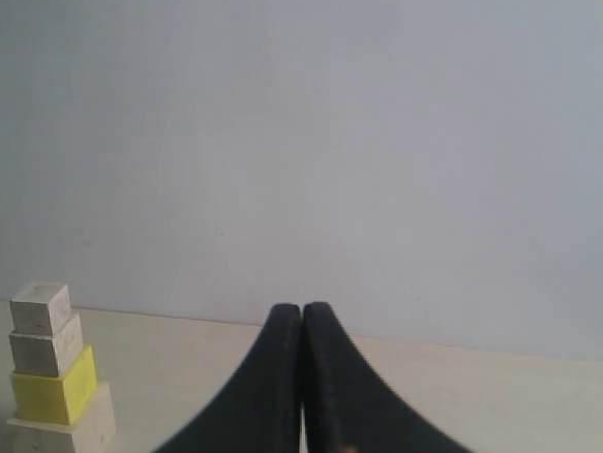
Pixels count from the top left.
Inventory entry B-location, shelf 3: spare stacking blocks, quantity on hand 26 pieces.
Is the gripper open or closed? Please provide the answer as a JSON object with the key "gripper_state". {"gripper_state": "closed"}
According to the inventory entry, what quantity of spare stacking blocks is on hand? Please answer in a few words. 26 pieces
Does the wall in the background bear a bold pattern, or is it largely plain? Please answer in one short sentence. The wall is largely plain, with only a few tiny specks.
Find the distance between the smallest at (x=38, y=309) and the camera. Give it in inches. 20.0 inches
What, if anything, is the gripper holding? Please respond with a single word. Nothing
